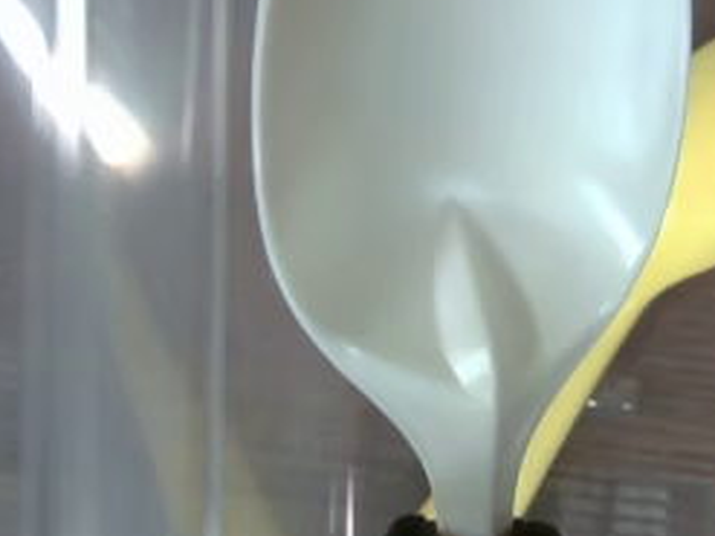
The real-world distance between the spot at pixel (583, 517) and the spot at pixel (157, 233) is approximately 117 millimetres.
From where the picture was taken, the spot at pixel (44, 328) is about 239 millimetres away.
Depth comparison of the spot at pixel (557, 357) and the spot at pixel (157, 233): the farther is the spot at pixel (157, 233).
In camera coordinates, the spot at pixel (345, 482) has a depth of 224 millimetres.
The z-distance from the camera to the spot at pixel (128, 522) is 242 millimetres.
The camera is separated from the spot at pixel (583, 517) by 209 millimetres.
